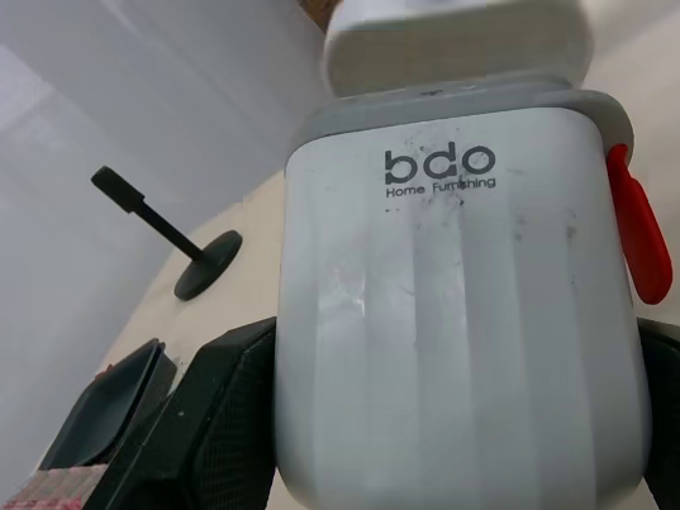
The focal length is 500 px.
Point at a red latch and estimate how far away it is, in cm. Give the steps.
Location: (633, 239)
Edge pixels: (611, 149), (662, 299)
Size in the image = sqrt((662 - 611)^2 + (299 - 149)^2) = 158 px
Actual size ≈ 3.2 cm
Depth = focal length * actual size / size in the image = 500 * 3.2 / 158 = 10.1 cm
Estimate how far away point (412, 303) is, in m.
0.073
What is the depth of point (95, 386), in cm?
44.3
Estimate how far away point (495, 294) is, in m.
0.071
